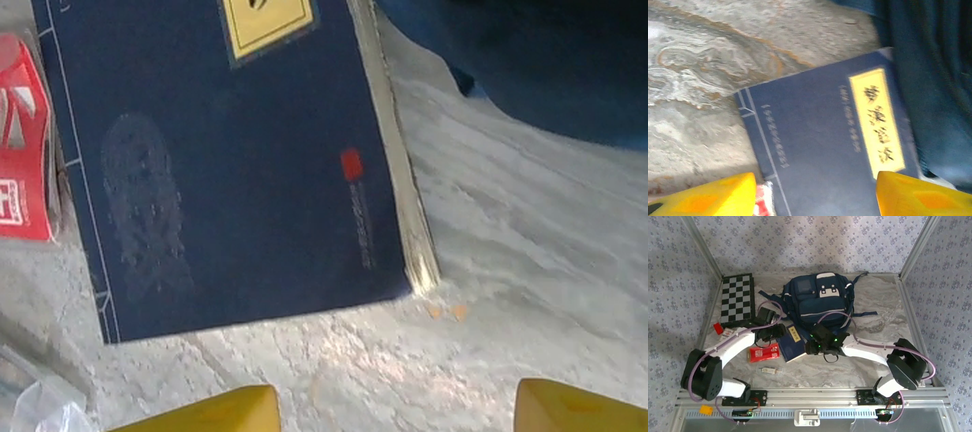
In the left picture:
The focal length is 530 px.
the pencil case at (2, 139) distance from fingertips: 8.0 inches.
